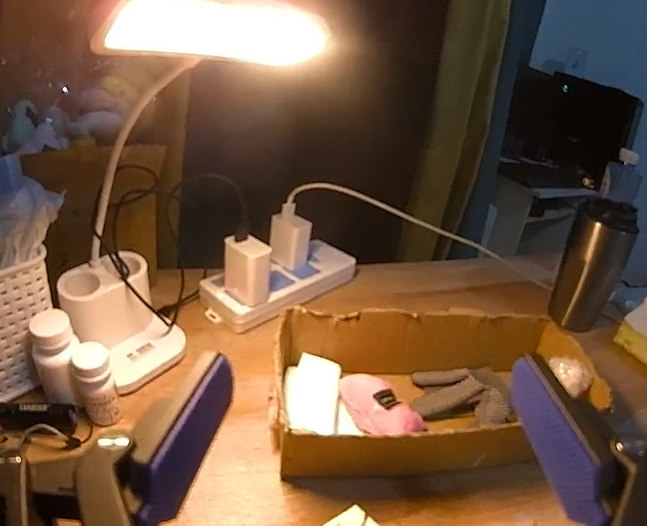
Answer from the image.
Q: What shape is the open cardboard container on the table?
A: It is a long rectangle with low sides.
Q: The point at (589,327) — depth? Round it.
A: ~0.46 m
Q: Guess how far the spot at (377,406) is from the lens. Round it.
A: ~0.29 m
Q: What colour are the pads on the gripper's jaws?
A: Bluish purple
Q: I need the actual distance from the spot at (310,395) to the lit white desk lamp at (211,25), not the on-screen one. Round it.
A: ~0.26 m
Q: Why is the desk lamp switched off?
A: It isn't off; the lamp is lit.
